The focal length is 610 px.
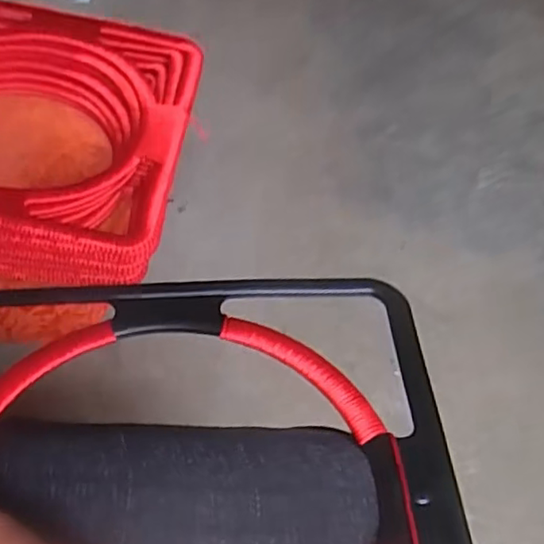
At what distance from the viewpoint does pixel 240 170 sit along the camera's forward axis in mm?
1199

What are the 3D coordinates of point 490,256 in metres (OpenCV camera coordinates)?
(0.355, -0.011, 1.131)

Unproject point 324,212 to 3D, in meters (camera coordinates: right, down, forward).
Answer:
(0.085, -0.098, 1.201)

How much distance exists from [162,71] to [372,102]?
667 mm

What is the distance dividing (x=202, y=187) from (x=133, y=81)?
0.50 meters

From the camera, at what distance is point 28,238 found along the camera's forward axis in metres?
0.56

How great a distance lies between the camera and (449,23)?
153.3 centimetres

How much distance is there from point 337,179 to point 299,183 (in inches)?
2.83

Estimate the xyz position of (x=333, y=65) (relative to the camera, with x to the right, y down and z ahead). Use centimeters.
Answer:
(10.9, -41.0, 143.4)

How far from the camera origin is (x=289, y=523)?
311 mm

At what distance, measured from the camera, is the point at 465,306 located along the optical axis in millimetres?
1047

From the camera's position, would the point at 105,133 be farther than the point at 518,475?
No

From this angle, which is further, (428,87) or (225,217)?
(428,87)

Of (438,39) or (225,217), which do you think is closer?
(225,217)

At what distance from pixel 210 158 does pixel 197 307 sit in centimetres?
81.0

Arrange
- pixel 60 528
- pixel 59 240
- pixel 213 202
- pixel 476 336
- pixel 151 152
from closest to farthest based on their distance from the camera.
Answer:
pixel 60 528 < pixel 59 240 < pixel 151 152 < pixel 476 336 < pixel 213 202

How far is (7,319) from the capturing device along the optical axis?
71.4 cm

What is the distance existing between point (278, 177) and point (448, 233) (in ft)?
1.03

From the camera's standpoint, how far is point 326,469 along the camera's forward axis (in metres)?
0.34

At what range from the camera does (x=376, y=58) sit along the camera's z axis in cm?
143.6

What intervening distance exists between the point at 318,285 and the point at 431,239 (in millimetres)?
755

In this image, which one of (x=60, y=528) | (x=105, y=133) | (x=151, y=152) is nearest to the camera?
(x=60, y=528)

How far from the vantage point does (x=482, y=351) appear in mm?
988
